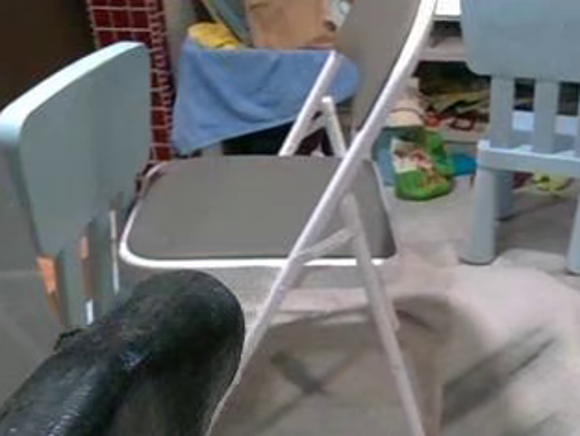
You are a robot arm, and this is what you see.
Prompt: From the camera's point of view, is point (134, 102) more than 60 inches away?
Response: No

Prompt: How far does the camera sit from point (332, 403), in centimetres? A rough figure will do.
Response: 127 centimetres

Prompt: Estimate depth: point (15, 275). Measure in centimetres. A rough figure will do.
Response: 69 centimetres

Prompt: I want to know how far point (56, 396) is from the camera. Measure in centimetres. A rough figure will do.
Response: 8 centimetres

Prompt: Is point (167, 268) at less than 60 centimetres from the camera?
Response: No

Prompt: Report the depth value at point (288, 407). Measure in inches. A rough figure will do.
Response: 50 inches

